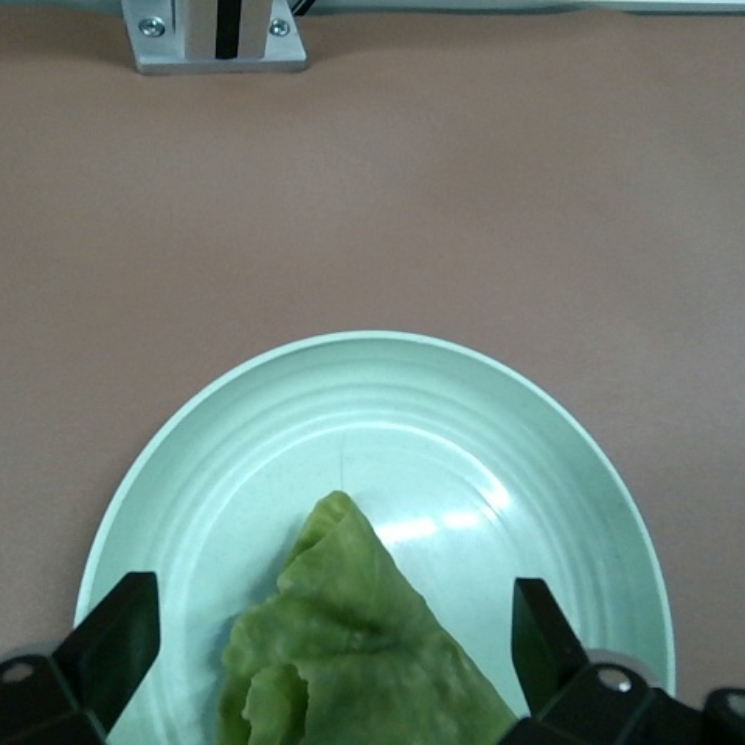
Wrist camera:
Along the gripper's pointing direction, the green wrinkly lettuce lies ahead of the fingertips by 1.1 centimeters.
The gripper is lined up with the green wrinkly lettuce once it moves 0.1 centimeters right and 2.2 centimeters down.
